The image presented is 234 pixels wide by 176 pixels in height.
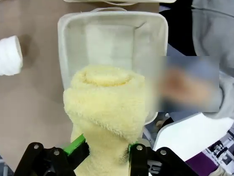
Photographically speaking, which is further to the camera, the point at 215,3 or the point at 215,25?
the point at 215,25

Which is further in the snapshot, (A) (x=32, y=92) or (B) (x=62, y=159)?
(A) (x=32, y=92)

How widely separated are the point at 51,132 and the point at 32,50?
26.5cm

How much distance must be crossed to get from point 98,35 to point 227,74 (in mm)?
430

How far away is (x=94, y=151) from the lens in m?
0.12

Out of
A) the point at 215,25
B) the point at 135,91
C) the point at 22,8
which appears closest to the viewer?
the point at 135,91

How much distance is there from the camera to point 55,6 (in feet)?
0.98

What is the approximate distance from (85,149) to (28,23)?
319mm

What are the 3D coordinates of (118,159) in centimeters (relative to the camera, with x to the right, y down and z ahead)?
(0.2, 6.0, 11.9)

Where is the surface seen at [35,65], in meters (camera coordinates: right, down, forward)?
(-0.202, -0.057, 0.340)

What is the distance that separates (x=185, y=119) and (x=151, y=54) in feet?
1.79

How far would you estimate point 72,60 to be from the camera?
1.226 ft

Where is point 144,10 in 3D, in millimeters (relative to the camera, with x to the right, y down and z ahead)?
(80, -221, 392)

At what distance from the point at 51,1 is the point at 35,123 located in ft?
1.12

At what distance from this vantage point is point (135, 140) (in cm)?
11.4

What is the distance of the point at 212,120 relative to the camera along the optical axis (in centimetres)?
96.3

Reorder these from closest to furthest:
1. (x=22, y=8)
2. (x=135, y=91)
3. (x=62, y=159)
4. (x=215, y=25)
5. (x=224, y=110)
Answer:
(x=62, y=159), (x=135, y=91), (x=22, y=8), (x=224, y=110), (x=215, y=25)

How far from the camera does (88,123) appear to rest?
10.9 cm

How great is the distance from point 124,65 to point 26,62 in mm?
267

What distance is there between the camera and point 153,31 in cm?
36.1

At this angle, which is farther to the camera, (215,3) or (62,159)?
(215,3)

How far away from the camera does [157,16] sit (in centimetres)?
28.9

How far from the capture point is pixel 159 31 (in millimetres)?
335
